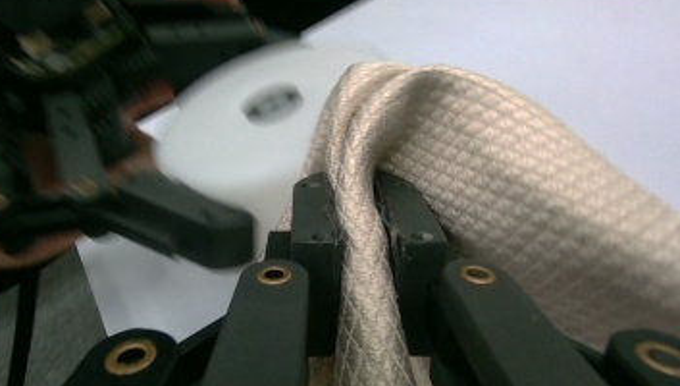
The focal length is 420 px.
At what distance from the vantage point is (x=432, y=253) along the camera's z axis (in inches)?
2.98

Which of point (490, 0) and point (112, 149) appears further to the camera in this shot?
point (490, 0)

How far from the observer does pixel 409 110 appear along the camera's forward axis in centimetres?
9.4

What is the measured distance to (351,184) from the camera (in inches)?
3.45

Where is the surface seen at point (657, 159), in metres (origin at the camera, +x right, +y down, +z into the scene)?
(0.172, -0.018, 0.235)

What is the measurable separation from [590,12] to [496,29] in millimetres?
76

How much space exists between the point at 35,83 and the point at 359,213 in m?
0.128

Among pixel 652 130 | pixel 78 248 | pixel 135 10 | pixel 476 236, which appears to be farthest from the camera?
pixel 78 248

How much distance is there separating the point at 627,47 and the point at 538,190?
311mm

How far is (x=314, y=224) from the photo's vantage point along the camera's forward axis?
80 mm

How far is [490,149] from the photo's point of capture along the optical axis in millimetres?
88

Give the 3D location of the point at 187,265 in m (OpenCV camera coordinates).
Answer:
(-0.097, 0.046, 0.263)

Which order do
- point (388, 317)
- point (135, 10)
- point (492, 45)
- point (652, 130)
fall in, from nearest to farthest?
point (388, 317) < point (135, 10) < point (652, 130) < point (492, 45)

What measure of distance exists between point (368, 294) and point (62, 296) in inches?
55.69

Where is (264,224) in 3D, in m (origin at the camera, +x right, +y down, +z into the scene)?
(-0.021, 0.009, 0.116)

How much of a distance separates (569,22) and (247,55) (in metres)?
0.311

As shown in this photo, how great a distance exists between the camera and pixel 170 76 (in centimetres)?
17.2

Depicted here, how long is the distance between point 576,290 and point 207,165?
0.097 meters

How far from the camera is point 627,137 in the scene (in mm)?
252

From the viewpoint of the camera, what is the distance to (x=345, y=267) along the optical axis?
80 millimetres

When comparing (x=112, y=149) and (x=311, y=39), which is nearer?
(x=112, y=149)

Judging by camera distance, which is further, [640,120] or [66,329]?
[66,329]

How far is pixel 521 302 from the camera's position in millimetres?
65
